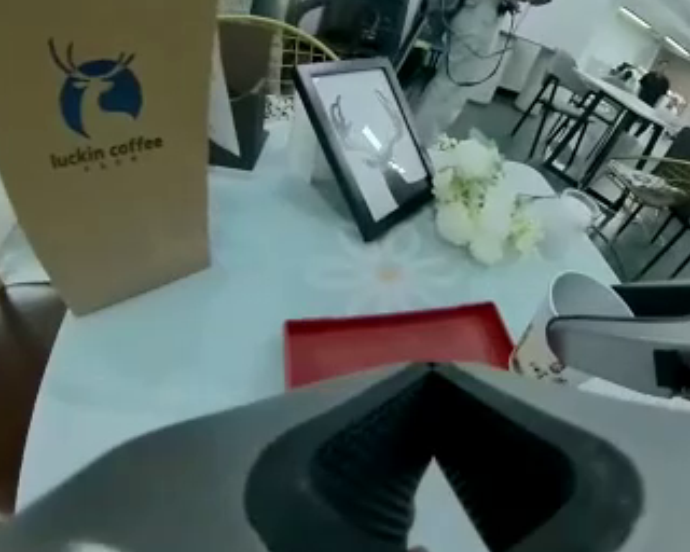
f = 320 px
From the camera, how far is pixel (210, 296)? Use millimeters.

287 millimeters

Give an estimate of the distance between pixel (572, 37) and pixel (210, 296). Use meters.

3.776 meters

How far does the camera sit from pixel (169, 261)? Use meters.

0.265 meters

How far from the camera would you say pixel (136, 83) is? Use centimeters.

14.7 centimeters

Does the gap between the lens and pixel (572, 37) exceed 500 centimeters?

nope

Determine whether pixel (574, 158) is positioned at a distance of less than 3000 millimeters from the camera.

yep

